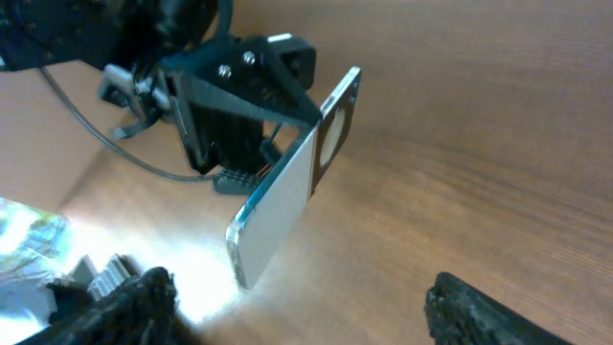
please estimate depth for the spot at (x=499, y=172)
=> Estimated at 31.5 cm.
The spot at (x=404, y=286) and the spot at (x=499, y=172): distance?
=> Roughly 15.0 cm in a straight line.
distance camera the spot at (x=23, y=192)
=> 74.9 cm or so.
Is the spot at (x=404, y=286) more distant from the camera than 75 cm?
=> No
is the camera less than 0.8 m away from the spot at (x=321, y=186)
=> Yes
